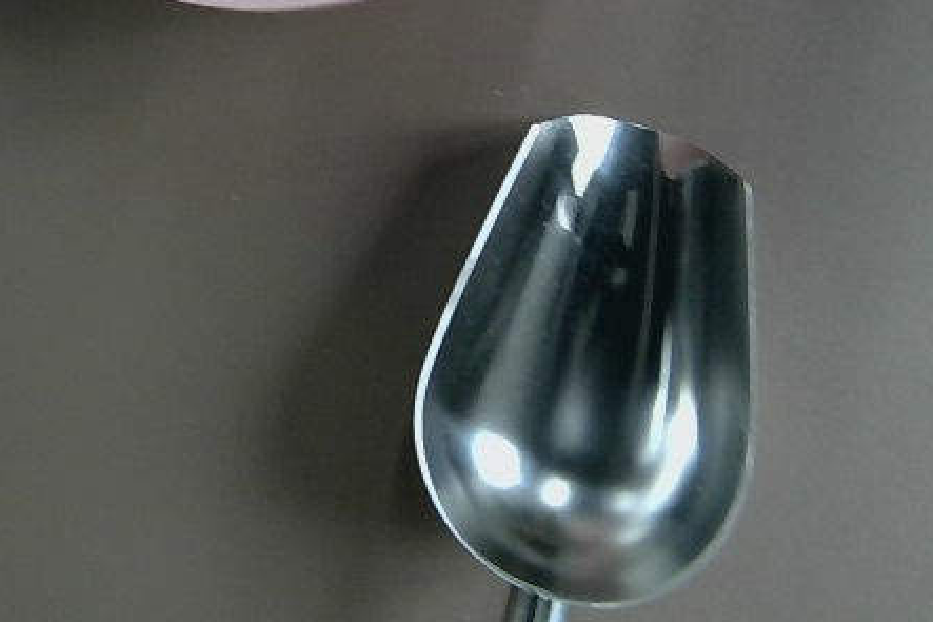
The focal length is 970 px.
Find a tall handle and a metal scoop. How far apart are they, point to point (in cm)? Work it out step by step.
Tall handle: pixel (533, 620), depth: about 28.2 cm
Metal scoop: pixel (586, 389), depth: about 30.7 cm
Difference in the image plane: about 6.5 cm
Depth difference = 30.7 - 28.2 = 2.5 cm
Total distance = sqrt(difference in the image plane^2 + depth difference^2) = sqrt(6.5^2 + 2.5^2) = 7.0 cm
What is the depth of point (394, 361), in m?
0.333
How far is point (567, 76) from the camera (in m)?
0.331
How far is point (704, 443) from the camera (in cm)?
29.7
